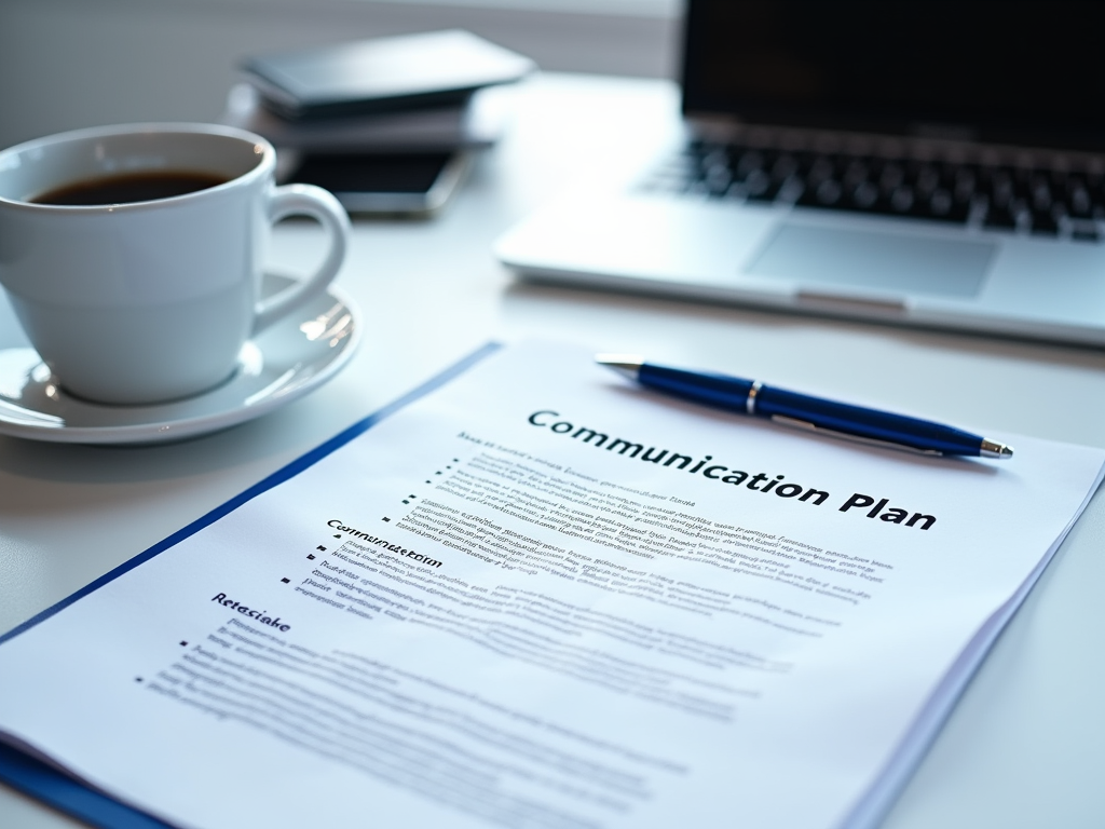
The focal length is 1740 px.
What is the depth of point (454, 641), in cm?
48.5
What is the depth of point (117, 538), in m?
0.539
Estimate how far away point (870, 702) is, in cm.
46.1
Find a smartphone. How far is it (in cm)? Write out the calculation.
Pixel: (381, 180)
Endpoints: (280, 176), (459, 182)
Size in pixels = √((459 - 280)² + (182 - 176)²) = 179 px
Actual size ≈ 8.1 cm
Distance = focal length · actual size / size in pixels = 1740 · 8.1 / 179 = 78.7 cm
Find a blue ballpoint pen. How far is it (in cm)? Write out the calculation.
Pixel: (807, 410)
Endpoints: (595, 357), (1009, 457)
Size in pixels = √((1009 - 595)² + (457 - 357)²) = 426 px
Actual size ≈ 14.1 cm
Distance = focal length · actual size / size in pixels = 1740 · 14.1 / 426 = 57.6 cm
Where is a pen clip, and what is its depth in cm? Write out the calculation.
Pixel: (848, 436)
Endpoints: (772, 417), (941, 454)
Size in pixels = √((941 - 772)² + (454 - 417)²) = 173 px
Actual size ≈ 5.8 cm
Distance = focal length · actual size / size in pixels = 1740 · 5.8 / 173 = 58.3 cm
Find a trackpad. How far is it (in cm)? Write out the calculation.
Pixel: (875, 261)
Endpoints: (755, 257), (985, 268)
Size in pixels = √((985 - 755)² + (268 - 257)²) = 230 px
Actual size ≈ 9.0 cm
Distance = focal length · actual size / size in pixels = 1740 · 9.0 / 230 = 68.1 cm
